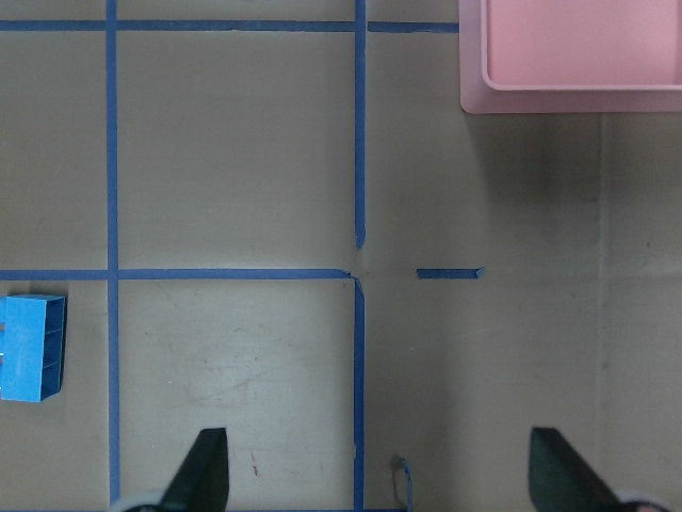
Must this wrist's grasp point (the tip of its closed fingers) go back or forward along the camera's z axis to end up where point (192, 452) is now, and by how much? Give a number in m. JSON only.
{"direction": "back", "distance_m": 0.031}

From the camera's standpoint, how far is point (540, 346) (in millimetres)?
488

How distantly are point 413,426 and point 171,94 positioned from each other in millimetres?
401

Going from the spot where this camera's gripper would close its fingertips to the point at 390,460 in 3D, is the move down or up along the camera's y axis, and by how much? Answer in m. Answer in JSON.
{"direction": "down", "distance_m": 0.142}

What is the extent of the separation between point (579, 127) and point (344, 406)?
35.7 centimetres

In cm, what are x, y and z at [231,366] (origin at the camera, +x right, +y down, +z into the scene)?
(-11.0, 10.6, 48.5)

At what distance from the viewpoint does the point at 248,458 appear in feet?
1.598

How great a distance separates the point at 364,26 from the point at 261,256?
0.244m

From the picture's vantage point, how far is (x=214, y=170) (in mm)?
480

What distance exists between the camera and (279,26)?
0.477 meters

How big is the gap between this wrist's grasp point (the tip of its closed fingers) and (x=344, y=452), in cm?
35.4

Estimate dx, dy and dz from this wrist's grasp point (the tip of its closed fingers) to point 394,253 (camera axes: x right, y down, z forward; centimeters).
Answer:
(3.7, -6.2, 32.4)

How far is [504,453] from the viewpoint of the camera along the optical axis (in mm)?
490

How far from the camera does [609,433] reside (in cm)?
49.1

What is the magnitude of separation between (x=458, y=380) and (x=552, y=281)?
5.29 inches

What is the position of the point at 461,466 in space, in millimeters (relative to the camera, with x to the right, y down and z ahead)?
(117, 207, 490)

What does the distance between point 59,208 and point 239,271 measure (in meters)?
0.185

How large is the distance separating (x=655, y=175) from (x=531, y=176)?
0.124 metres

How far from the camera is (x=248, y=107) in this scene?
47.9 cm

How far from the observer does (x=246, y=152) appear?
48.0 centimetres

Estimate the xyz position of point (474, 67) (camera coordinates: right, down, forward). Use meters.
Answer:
(0.108, -0.157, 0.408)

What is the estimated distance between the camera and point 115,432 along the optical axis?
0.485 m
